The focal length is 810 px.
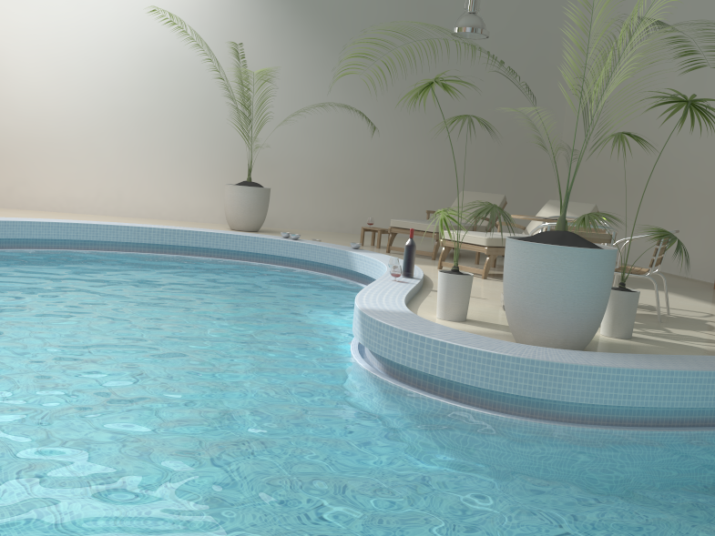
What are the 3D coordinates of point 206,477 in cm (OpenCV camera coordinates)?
(-57, 79, 309)

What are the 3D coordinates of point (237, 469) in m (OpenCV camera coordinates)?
(-0.47, 0.79, 3.20)

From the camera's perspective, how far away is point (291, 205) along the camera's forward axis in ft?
41.9

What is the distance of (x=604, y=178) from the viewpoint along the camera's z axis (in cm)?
1238

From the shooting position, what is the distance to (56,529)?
2.57 meters

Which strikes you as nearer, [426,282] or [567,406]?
[567,406]

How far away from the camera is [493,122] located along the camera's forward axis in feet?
44.0

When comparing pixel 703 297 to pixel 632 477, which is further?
pixel 703 297

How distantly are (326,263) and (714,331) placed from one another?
4.60 metres

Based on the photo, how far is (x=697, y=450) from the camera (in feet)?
12.9

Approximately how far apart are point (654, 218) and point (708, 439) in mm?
7461

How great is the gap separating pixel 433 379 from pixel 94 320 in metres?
2.59

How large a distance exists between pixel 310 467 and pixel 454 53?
10.8 m

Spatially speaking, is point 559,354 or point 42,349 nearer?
point 559,354

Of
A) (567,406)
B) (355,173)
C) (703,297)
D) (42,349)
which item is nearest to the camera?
(567,406)

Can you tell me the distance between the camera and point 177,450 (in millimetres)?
3352

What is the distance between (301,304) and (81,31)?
6.75 meters

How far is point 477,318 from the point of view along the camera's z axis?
573 cm

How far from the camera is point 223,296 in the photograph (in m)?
7.33

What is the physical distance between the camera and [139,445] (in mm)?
3368

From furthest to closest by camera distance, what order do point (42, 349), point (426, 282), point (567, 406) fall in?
point (426, 282) → point (42, 349) → point (567, 406)

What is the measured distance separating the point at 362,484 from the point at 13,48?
1046 cm

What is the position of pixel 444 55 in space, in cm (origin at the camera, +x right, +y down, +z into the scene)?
(142, -346, 1305)
